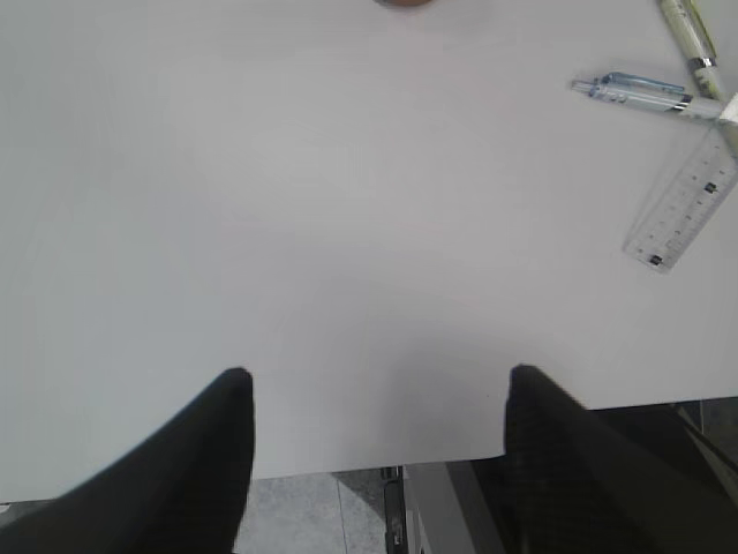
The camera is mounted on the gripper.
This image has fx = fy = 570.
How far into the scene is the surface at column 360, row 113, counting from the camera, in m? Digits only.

0.337

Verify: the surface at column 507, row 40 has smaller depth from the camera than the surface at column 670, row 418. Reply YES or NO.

YES

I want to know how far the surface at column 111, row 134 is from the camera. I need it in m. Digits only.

0.338

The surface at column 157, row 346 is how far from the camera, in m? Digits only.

0.350

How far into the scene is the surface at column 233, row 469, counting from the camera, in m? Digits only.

0.105

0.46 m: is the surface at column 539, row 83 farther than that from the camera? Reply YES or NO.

NO

